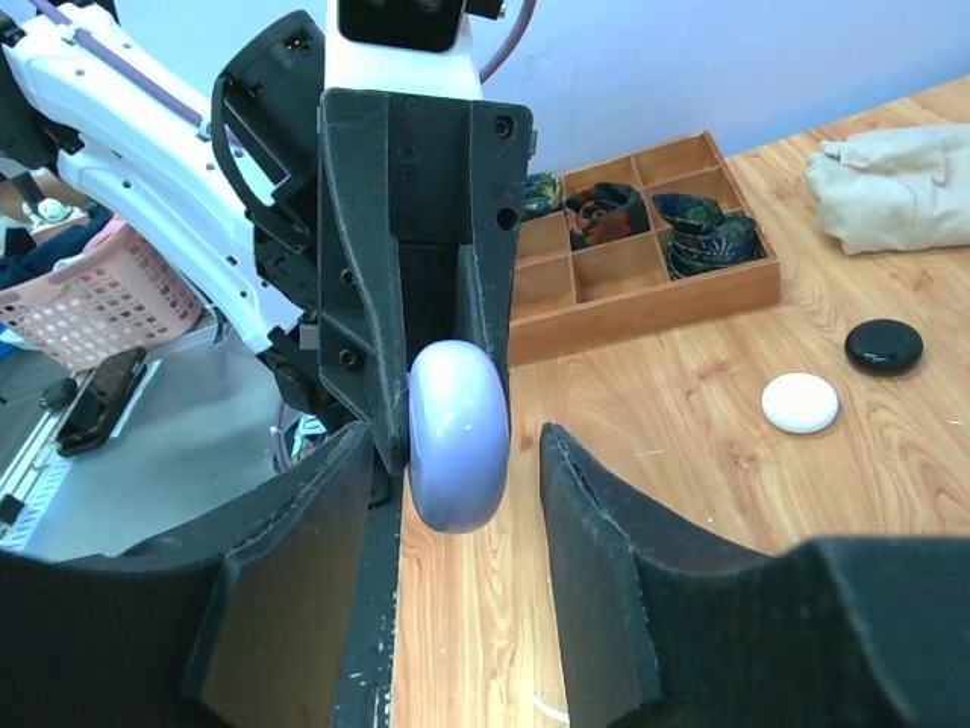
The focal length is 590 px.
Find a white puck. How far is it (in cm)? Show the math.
Pixel: (799, 402)
Edge pixels: (801, 373), (801, 433)
Size in the image = 433 - 373 = 60 px
Physical size ≈ 4.5 cm
Distance from the camera = focal length * physical size / size in the image = 590 * 4.5 / 60 = 44.2 cm
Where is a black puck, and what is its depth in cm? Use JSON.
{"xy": [884, 345], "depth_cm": 42.9}
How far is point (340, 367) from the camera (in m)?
0.21
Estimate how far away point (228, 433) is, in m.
0.66
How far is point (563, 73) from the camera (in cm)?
66.1
